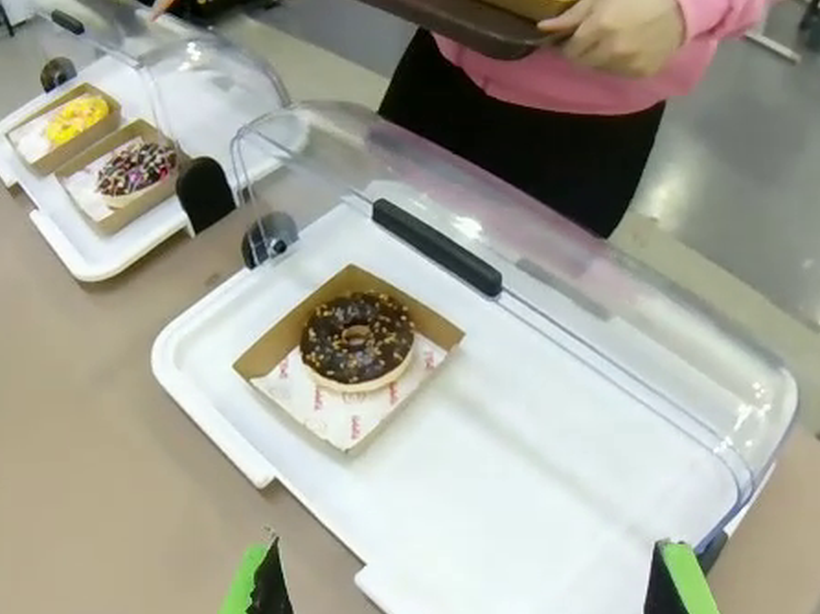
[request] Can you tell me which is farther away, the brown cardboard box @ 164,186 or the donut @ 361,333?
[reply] brown cardboard box
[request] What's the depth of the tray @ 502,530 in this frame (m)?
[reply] 0.468
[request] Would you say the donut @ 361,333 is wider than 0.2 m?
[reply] Nope.
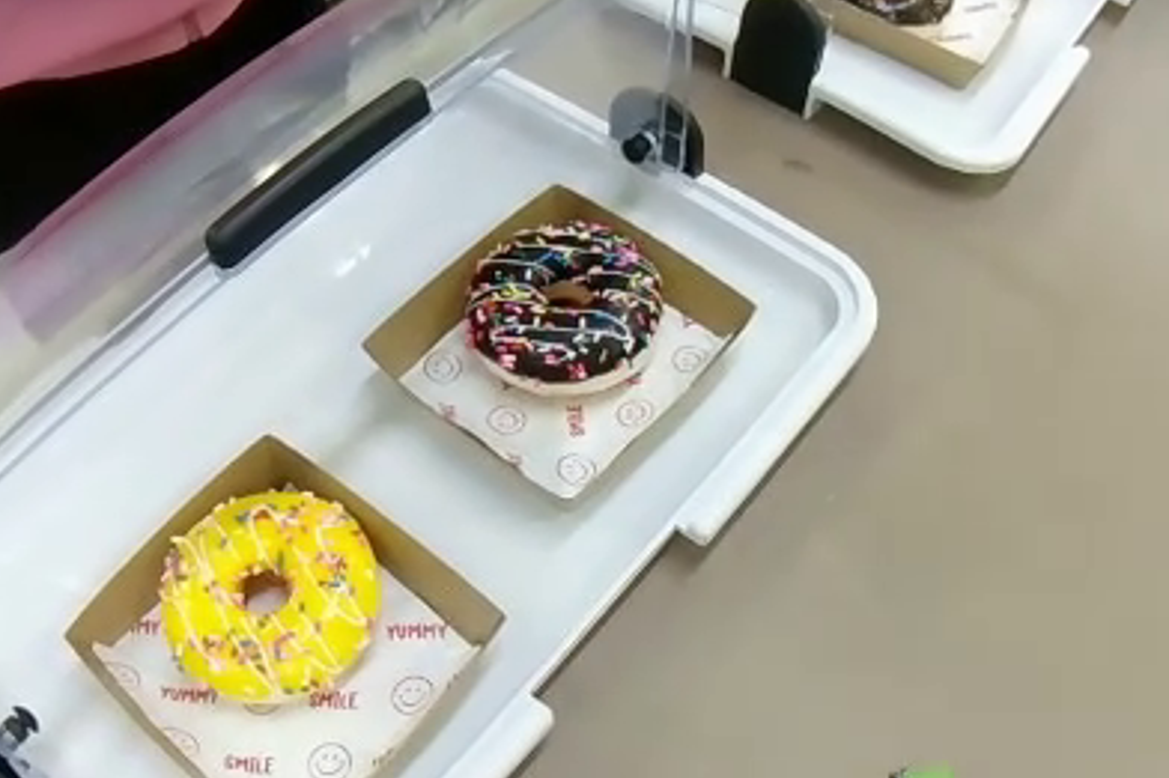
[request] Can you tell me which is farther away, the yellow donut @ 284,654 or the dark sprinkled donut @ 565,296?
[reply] dark sprinkled donut
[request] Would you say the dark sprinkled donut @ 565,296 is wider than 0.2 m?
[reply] Nope.
